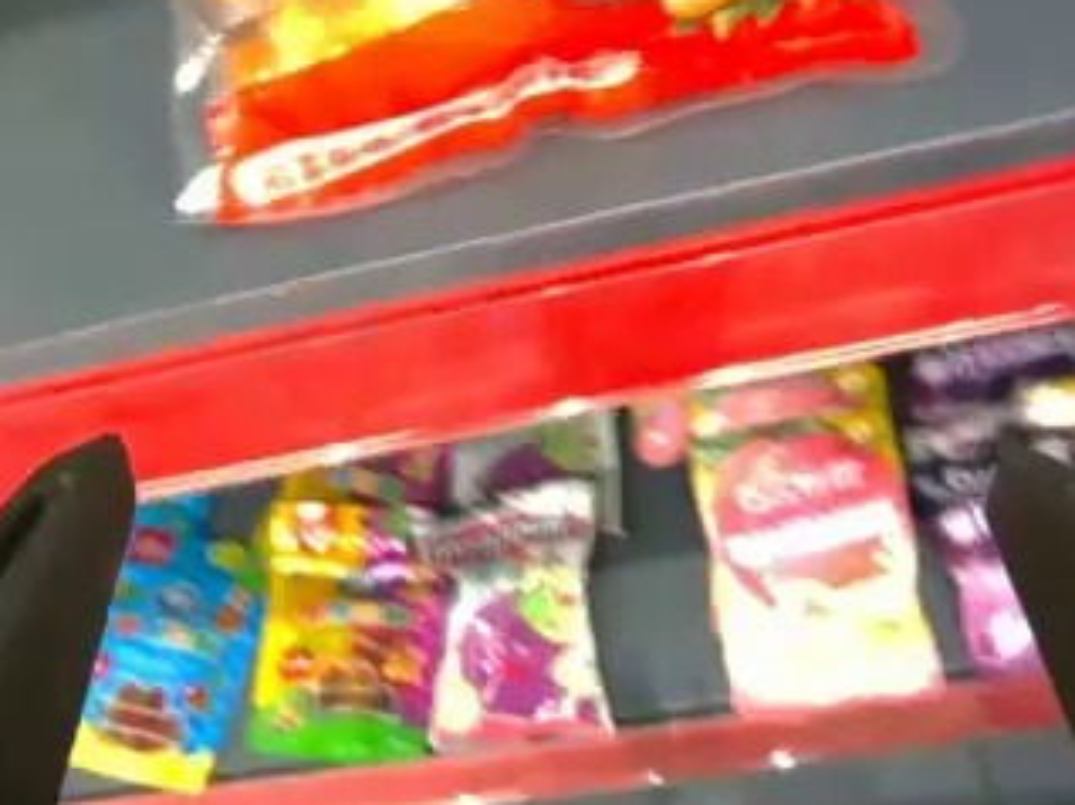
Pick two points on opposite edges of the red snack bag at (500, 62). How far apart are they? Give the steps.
Real size ≈ 18.3 cm
Opposite edges: (184, 62), (897, 62)
Size in the image = 897 − 184 = 713 px
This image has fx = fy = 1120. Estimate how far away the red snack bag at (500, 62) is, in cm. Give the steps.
Depth = focal length × real size ÷ size in the image = 1120 × 18.3 ÷ 713 = 28.7 cm
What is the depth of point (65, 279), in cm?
30.2
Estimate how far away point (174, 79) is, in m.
0.329
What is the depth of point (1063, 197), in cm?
25.4
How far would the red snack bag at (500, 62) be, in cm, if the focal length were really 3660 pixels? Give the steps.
Depth = focal length × real size ÷ size in the image = 3660 × 18.3 ÷ 713 = 93.9 cm
